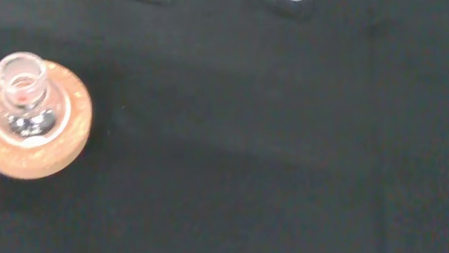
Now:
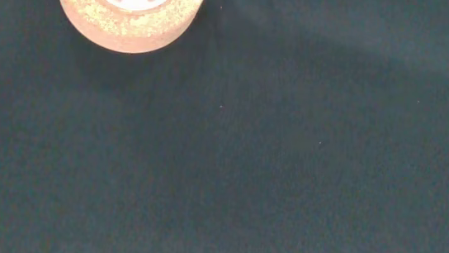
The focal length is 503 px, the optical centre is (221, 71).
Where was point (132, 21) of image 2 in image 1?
[31, 155]
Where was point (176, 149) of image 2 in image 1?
[75, 252]
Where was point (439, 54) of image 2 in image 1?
[284, 147]
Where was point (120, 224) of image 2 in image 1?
out of view
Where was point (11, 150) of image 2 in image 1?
out of view
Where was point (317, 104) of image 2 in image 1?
[190, 199]
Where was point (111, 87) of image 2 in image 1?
[20, 208]
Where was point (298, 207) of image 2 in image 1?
out of view
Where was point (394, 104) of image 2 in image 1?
[251, 191]
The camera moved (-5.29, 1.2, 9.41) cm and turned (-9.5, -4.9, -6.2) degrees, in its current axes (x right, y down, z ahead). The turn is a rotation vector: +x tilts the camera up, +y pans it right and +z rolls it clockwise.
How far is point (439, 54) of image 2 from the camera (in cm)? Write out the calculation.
In image 1: (284, 147)
Lens distortion: small
Without the rotation = (284, 147) rotated by (9.5, 4.9, 6.2) degrees = (323, 72)
Parallax in x = 323 − 439 = -116 px
Pixels from centre = 323 − 221 = 102 px
Depth = (focal length × move right − pixels from centre × move ahead) / parallax = (503 × (-5.29) − 102 × 9.41) / (-116) = (-2660.87 − 959.82) / (-116) = -3620.69 / (-116) = 31.2 cm
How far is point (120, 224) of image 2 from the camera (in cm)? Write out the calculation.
In image 1: out of view, so can't triangulate
Estimated depth ≈ 25.6 cm
